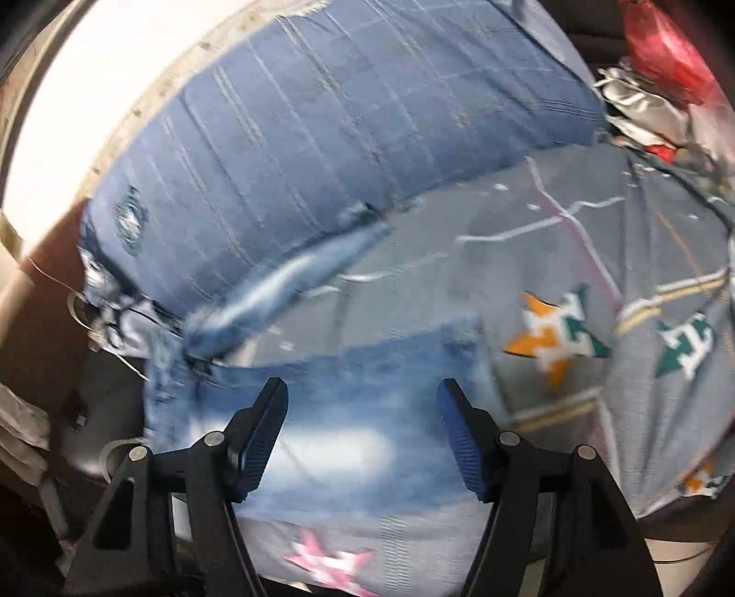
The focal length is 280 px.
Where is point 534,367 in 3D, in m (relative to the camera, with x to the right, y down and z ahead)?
(0.136, 0.047, 0.193)

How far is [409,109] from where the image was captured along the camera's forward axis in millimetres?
353

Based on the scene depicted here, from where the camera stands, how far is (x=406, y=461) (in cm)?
20.0

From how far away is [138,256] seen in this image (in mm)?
502

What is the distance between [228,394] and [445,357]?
27.8 cm

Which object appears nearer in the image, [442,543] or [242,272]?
[442,543]

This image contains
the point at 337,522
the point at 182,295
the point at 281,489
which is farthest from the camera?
the point at 182,295

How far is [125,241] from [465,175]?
2.449ft

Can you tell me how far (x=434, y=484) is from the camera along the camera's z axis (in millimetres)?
180

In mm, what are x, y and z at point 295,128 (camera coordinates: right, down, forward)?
(-111, -291, 380)

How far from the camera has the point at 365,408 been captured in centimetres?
24.1

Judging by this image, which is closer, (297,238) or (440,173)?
(440,173)

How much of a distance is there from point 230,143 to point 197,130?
0.286 ft

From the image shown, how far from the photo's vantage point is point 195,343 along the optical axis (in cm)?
38.8

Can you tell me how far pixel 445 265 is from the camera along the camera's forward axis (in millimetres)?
302

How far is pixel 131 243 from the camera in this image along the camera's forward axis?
487 mm

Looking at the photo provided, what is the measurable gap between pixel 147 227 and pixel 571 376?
0.742m

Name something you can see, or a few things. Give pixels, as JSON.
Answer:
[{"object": "white wall", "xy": [115, 60]}]
